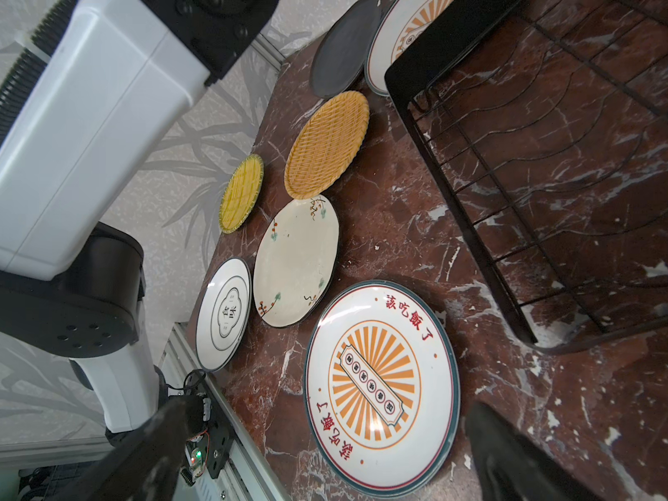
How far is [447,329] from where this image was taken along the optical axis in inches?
10.24

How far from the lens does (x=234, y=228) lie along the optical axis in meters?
0.59

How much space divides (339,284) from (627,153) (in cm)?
27.8

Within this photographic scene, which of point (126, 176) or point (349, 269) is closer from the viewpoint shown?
point (126, 176)

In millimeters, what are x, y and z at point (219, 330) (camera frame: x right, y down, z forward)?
(-225, 148, 543)

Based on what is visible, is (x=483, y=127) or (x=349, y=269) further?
(x=349, y=269)

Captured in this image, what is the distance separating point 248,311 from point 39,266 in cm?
29.7

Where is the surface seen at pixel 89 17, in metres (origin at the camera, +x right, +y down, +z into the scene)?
(-0.107, -0.096, 0.120)

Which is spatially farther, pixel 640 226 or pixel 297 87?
pixel 297 87

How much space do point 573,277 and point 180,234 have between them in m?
0.76

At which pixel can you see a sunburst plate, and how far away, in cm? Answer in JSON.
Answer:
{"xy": [379, 381], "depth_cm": 28.4}

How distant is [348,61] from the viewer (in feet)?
1.62

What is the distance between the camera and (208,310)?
58.5cm

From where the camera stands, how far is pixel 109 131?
14.9 centimetres

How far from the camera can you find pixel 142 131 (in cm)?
15.5

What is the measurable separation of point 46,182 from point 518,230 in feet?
1.08

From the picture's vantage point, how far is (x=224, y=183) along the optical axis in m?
0.76

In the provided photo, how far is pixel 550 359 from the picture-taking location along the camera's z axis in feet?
0.68
